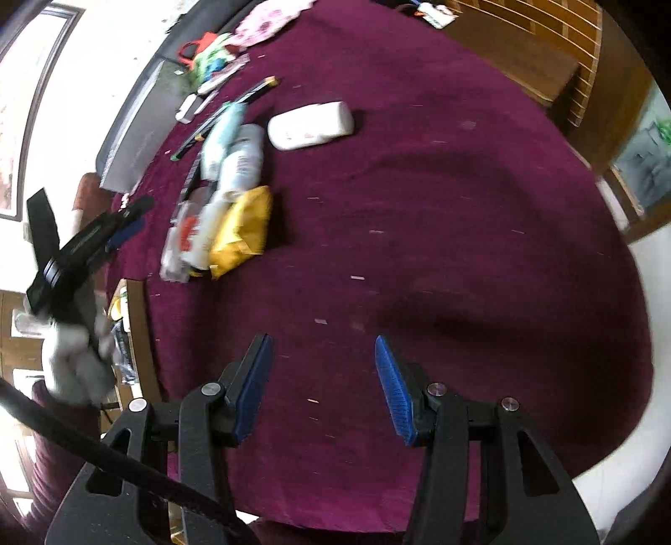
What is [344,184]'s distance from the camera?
0.602ft

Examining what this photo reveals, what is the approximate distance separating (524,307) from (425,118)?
14.1 cm

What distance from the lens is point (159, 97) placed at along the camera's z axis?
32.1 cm

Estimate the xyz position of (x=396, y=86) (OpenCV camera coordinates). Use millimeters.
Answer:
(59, -153, 163)

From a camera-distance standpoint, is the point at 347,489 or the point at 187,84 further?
the point at 187,84

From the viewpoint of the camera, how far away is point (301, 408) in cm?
18.3

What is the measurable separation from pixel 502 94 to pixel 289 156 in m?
0.19

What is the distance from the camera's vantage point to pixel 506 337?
11.7cm

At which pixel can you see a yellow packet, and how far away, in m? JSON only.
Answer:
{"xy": [243, 230], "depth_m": 0.193}

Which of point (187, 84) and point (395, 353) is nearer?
point (395, 353)

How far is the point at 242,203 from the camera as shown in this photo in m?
0.19

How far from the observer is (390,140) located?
0.17 m

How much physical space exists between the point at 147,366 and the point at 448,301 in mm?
404

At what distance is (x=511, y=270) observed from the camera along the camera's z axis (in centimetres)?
11.9

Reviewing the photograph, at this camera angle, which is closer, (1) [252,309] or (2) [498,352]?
(2) [498,352]

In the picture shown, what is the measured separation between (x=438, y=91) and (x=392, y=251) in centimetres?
13.1

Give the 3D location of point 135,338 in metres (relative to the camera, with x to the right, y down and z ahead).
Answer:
(-0.293, 0.098, 0.315)

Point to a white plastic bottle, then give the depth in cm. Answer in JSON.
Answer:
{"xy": [310, 126], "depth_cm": 17.4}

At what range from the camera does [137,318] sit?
0.34m
